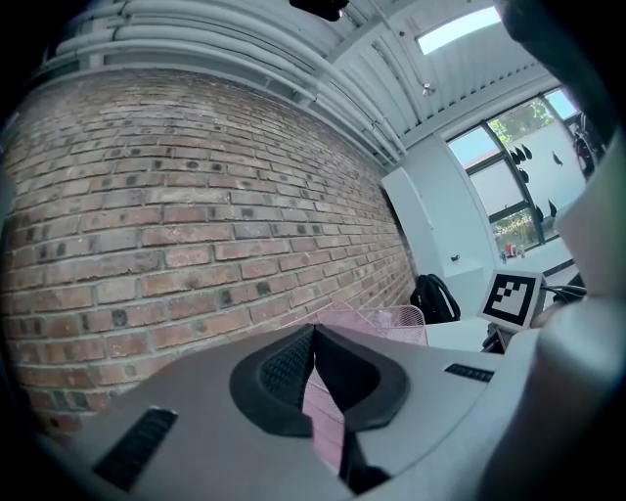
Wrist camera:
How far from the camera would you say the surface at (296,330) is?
about 9.5cm
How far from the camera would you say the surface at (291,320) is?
about 41.7cm
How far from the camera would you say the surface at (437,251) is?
about 111.6cm
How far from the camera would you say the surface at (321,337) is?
about 9.3cm
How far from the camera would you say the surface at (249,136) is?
about 54.0cm
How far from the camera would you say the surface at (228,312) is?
about 31.8cm
